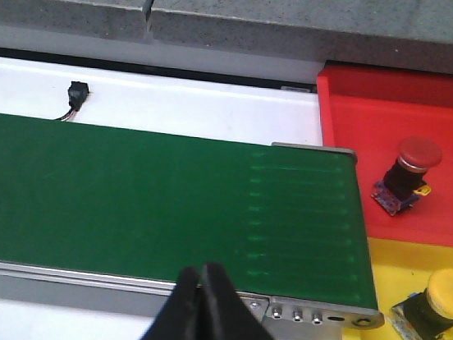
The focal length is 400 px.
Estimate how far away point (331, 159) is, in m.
0.368
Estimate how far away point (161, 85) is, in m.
0.534
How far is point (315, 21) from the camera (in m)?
0.466
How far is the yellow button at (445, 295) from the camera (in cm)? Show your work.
Real span ≈ 3.3 cm
Endpoints: (445, 269), (445, 316)
Span in pixels = 316 - 269 = 47 px
Depth = focal length × real span / span in pixels = 400 × 3.3 / 47 = 28.1 cm
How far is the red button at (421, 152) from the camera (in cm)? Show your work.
Real span ≈ 3.6 cm
Endpoints: (400, 152), (441, 152)
Span in pixels = 441 - 400 = 41 px
Depth = focal length × real span / span in pixels = 400 × 3.6 / 41 = 35.1 cm
